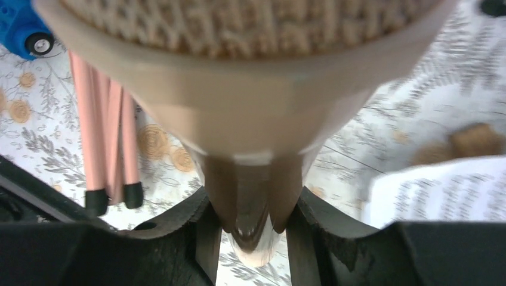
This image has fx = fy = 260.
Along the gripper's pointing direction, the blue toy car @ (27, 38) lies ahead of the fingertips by 180 mm.
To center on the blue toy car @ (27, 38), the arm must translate left.
